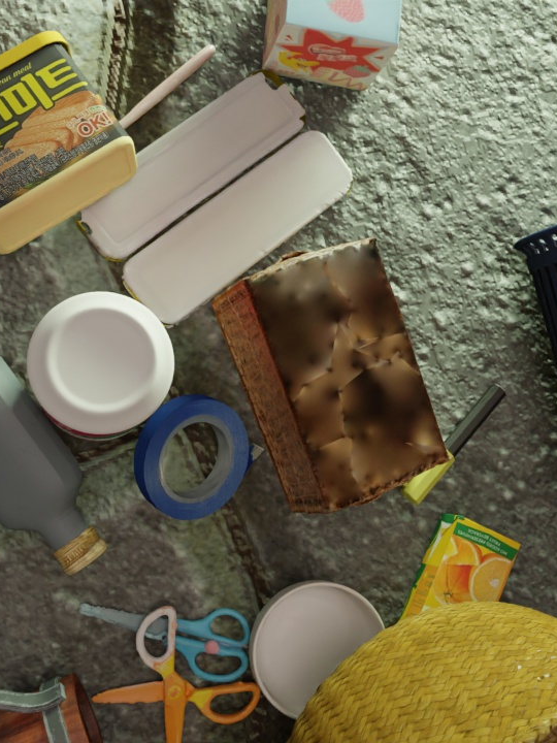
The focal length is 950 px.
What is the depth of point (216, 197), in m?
0.747
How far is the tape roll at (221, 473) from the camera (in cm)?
71.2
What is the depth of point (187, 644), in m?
0.712
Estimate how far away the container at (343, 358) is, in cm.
71.9
